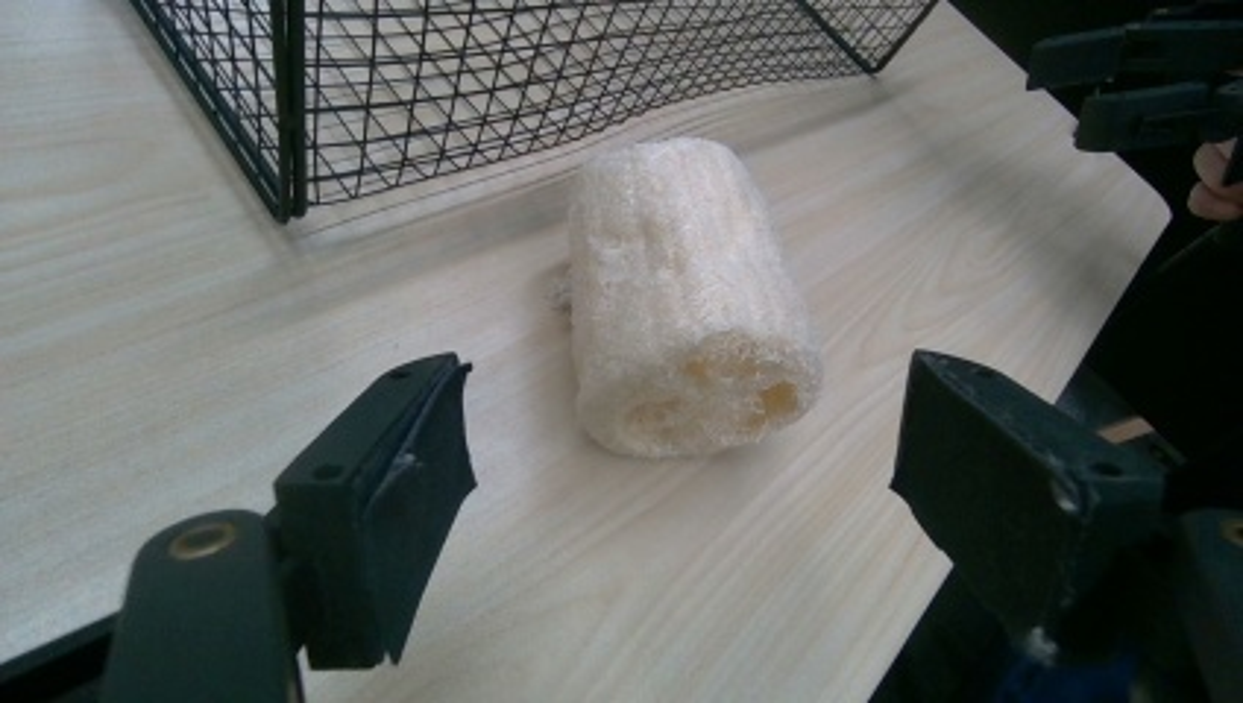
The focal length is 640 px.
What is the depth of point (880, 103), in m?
0.385
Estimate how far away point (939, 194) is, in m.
0.357
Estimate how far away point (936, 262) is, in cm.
31.9
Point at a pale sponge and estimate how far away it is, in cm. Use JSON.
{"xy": [696, 358], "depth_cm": 14.7}
